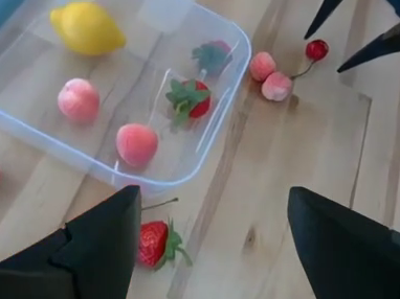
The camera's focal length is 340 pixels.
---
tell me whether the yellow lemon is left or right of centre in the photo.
left
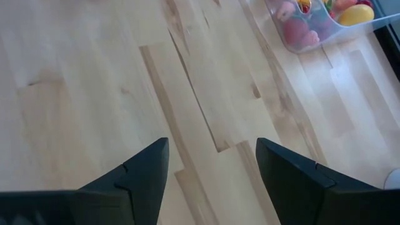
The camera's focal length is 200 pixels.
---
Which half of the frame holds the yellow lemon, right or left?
right
